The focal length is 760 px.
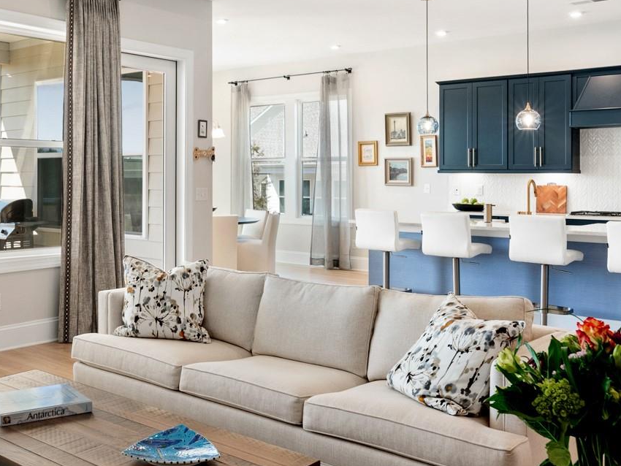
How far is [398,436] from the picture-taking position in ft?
8.90

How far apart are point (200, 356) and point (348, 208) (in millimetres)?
6747

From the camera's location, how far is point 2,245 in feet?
17.4

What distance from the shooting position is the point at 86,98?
541 cm

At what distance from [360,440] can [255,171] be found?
840 centimetres

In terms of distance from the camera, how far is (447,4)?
23.2ft

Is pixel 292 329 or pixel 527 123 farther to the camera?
pixel 527 123

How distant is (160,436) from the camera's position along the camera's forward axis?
7.57 ft

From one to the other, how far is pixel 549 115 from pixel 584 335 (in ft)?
24.6

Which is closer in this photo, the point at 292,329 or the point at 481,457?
the point at 481,457

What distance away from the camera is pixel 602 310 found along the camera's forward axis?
642 cm

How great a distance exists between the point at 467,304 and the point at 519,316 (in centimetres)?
19

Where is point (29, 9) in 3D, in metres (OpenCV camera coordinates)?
(-2.01, -1.61, 5.12)

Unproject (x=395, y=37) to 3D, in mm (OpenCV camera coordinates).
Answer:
(903, -2200, 8722)

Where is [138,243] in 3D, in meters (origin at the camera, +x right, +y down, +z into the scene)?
(-1.51, 0.09, 6.50)

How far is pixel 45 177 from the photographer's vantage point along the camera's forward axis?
5.53 m

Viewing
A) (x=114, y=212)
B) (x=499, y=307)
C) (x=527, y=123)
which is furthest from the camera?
(x=527, y=123)

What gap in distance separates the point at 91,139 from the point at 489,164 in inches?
194

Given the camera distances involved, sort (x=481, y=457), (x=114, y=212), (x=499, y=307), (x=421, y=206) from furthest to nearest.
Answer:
(x=421, y=206), (x=114, y=212), (x=499, y=307), (x=481, y=457)

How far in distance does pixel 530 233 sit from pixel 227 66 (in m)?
5.86

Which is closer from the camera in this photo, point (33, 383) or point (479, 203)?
point (33, 383)

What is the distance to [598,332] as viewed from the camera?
4.62 feet

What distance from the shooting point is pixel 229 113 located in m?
11.1
